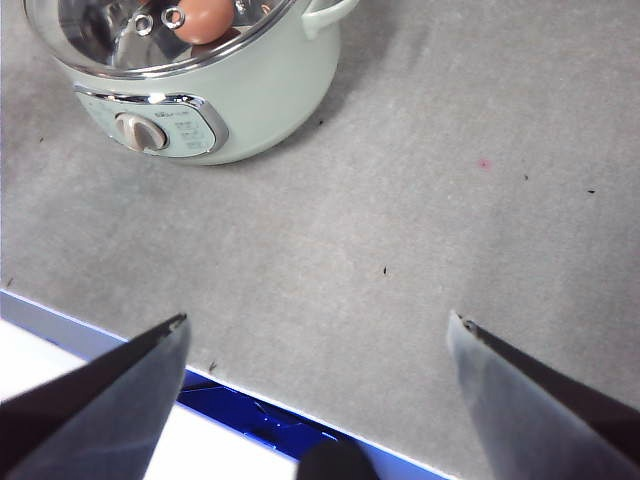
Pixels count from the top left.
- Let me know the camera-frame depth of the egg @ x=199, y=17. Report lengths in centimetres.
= 38.1
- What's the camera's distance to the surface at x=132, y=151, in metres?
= 0.455
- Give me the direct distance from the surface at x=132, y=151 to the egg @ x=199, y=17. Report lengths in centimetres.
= 15.2
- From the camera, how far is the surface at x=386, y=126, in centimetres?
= 43.0
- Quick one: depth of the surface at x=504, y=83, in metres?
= 0.430
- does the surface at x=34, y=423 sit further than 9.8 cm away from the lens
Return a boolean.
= False
